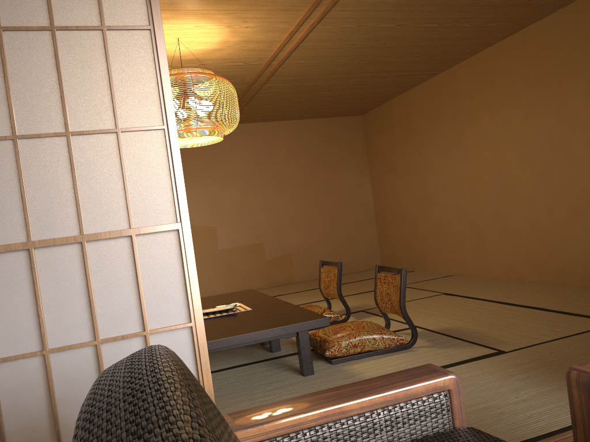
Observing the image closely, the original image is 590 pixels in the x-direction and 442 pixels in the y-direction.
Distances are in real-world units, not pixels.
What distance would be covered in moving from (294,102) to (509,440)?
5.43 metres

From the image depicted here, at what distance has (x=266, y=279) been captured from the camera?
771cm

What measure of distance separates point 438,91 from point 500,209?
5.68ft

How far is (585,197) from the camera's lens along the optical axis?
4.53 meters

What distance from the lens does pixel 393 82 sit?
6.33 m

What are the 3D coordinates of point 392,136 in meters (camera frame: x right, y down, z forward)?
(1.42, -1.39, 7.48)

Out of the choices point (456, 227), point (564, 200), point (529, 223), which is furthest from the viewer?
point (456, 227)

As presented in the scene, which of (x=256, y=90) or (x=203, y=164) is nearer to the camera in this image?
(x=256, y=90)

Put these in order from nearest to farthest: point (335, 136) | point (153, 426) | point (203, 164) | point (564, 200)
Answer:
1. point (153, 426)
2. point (564, 200)
3. point (203, 164)
4. point (335, 136)

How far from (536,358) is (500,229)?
2912mm

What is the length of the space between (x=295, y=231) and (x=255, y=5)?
459cm

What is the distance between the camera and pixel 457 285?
5693mm

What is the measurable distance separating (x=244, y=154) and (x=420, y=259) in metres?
3.00

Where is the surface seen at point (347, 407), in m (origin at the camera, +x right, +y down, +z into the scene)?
(0.12, 0.42, 1.21)

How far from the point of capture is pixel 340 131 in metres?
8.15

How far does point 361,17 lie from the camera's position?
4.08m

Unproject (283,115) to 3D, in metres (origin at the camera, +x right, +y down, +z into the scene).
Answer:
(-0.17, -1.69, 7.49)

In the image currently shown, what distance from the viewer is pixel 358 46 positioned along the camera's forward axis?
15.7ft

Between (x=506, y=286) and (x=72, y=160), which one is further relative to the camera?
(x=506, y=286)

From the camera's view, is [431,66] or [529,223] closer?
[529,223]

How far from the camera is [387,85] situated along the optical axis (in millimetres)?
6468

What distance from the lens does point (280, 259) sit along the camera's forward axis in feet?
25.6

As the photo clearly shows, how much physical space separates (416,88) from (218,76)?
3.72 m
